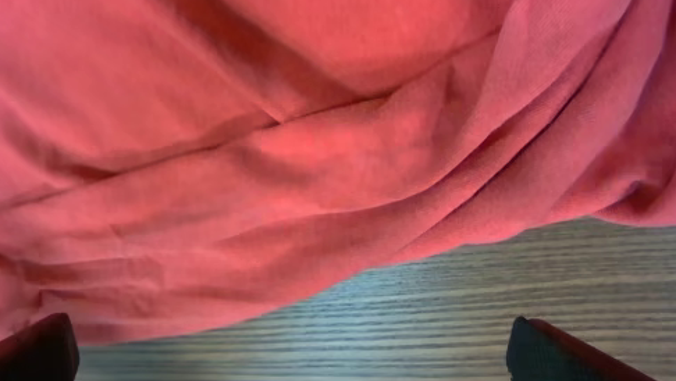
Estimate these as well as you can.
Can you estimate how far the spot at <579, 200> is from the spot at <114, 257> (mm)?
238mm

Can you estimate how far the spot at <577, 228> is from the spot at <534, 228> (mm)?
14mm

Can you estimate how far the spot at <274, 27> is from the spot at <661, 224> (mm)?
150mm

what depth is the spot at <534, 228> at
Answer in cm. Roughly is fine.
18cm

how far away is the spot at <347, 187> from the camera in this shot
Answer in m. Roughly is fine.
0.19m

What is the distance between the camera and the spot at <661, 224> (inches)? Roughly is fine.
6in

